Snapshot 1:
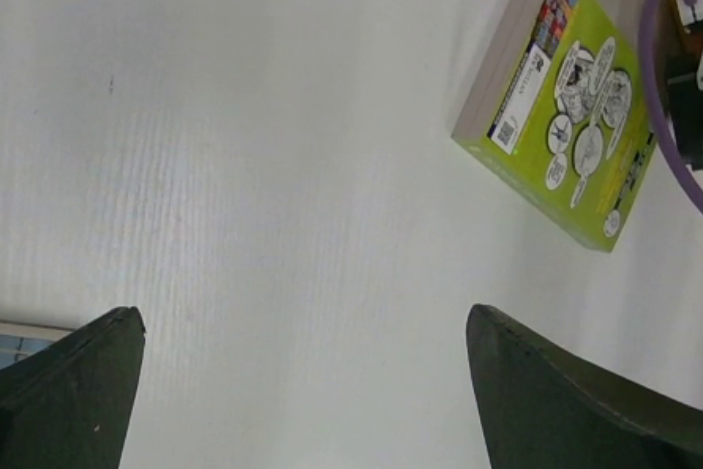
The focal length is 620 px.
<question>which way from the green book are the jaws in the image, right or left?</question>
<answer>left</answer>
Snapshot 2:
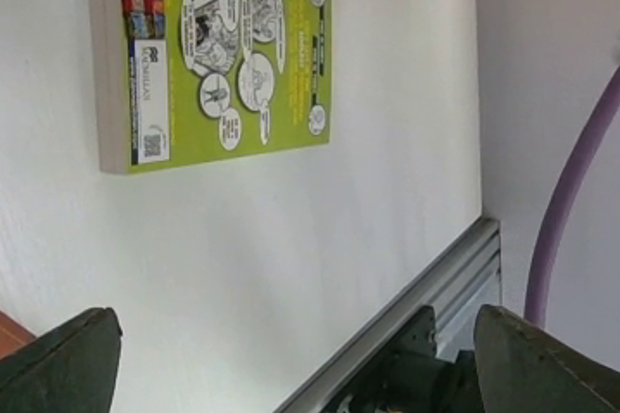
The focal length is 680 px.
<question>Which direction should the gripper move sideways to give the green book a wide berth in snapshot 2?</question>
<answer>right</answer>
